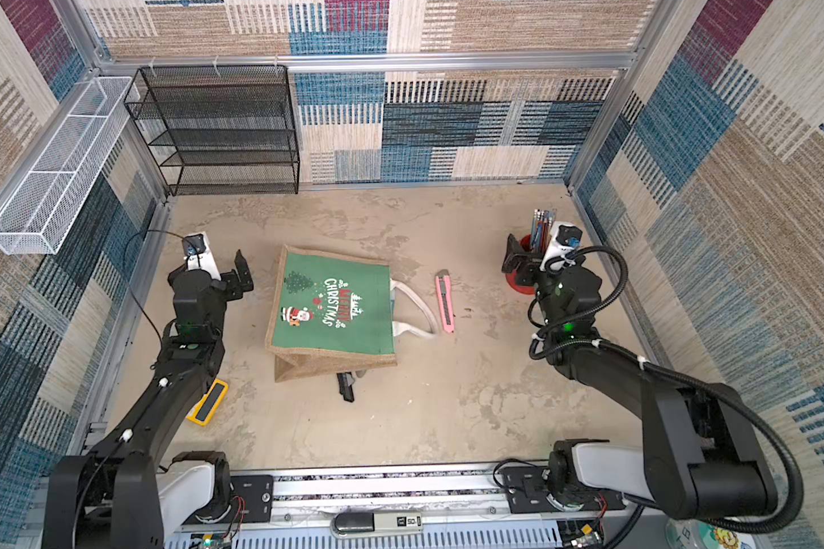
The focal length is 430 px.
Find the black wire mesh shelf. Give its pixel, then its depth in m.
(194, 127), 1.130 m
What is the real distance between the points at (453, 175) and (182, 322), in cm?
87.8
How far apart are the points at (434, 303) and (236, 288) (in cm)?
46.2
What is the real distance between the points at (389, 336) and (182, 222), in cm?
66.9
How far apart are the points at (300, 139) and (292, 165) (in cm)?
15.3
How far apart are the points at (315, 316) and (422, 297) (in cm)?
27.3
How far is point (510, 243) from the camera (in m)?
0.862
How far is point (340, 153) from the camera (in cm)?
119.0
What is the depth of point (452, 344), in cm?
93.8
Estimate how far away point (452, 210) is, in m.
1.196
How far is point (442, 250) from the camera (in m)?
1.109
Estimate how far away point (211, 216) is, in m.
1.172
